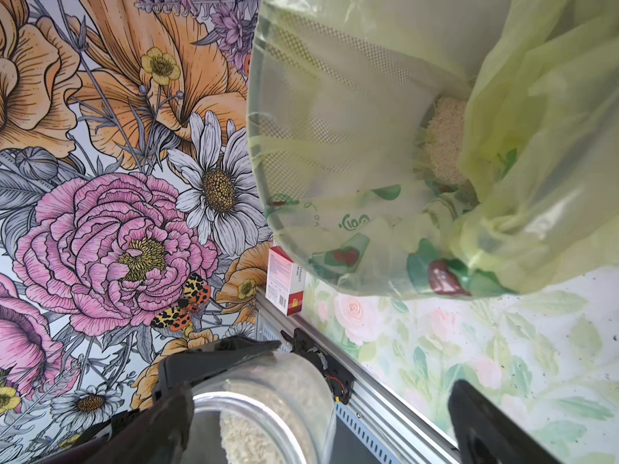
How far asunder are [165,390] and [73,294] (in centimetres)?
46.0

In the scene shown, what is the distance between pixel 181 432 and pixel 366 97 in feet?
0.951

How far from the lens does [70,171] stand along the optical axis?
0.478 meters

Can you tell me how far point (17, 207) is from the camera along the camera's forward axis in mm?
451

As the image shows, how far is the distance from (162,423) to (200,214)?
0.602 metres

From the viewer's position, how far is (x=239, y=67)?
60.6 cm

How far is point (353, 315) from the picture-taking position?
51.0cm

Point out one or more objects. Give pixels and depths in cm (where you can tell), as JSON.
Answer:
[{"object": "bin", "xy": [339, 141], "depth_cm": 27.4}, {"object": "jar", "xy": [263, 409]}]

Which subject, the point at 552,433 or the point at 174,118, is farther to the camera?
the point at 174,118

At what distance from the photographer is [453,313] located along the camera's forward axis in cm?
36.4

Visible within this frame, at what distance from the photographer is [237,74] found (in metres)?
0.606

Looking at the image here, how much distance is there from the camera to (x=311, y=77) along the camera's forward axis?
0.242m

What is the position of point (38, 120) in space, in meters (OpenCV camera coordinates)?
(-0.433, -0.167, 0.446)

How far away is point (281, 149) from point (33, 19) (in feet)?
1.592

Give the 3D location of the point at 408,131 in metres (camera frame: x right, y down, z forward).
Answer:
(0.130, -0.122, 0.337)

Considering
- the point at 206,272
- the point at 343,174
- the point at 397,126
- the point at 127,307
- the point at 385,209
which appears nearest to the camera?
the point at 385,209

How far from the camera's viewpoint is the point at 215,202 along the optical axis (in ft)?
2.116

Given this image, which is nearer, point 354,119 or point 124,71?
point 354,119
